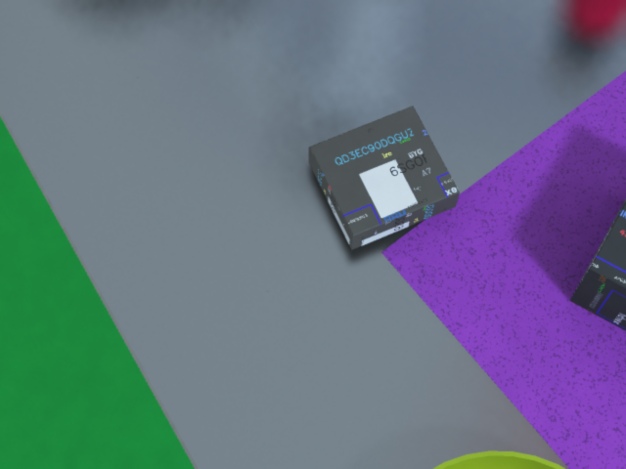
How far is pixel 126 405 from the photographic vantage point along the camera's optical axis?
153.3 cm

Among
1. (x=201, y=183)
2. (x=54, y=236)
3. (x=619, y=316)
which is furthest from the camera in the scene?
(x=54, y=236)

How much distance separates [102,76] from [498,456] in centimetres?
40.8

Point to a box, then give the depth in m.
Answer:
(382, 177), 0.841 m

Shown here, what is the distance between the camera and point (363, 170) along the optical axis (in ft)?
2.76

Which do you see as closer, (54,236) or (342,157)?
(342,157)

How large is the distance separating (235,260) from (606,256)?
255mm

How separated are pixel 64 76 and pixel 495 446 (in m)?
0.42

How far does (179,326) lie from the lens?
2.713 feet

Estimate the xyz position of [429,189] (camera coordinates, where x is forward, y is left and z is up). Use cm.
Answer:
(83.7, -8.2, 3.2)

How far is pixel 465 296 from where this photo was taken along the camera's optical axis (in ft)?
2.74

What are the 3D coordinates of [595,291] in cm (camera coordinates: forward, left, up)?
(79.9, -18.8, -3.8)

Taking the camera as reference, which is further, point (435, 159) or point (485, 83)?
point (485, 83)

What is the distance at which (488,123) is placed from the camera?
34.96 inches

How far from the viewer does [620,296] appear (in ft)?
2.57

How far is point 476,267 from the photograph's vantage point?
0.84 m

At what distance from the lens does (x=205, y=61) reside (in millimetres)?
908

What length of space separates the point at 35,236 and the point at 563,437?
3.266 feet
